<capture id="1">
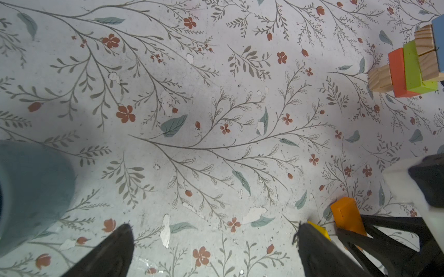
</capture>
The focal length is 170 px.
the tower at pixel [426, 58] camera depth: 215 mm
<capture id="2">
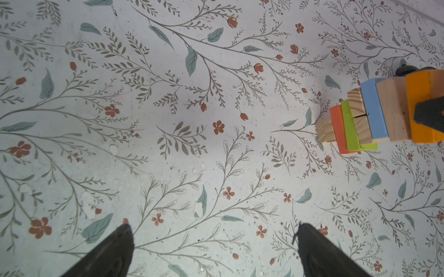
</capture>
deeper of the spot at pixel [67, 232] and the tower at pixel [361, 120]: the tower at pixel [361, 120]
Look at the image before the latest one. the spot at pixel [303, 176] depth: 234 mm
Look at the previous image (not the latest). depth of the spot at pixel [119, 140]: 180 mm
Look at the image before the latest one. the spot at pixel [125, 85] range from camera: 186 mm
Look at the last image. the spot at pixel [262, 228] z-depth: 229 mm
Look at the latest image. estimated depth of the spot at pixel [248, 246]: 221 mm
